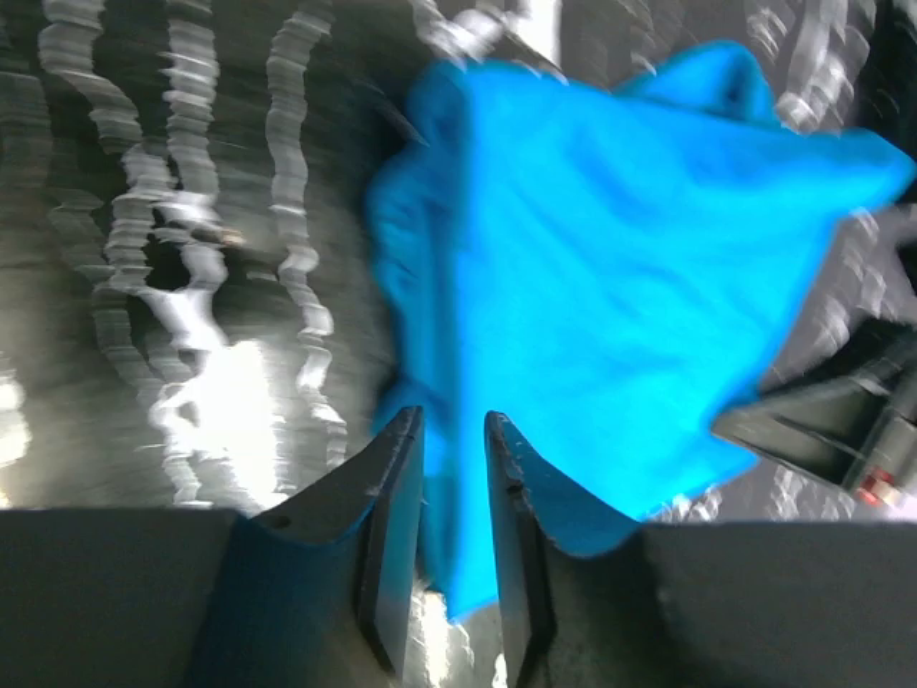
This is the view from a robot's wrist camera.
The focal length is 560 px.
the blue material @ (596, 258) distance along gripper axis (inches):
3.5
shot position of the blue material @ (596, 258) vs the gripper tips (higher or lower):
higher
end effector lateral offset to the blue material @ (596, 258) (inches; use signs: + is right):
2.2
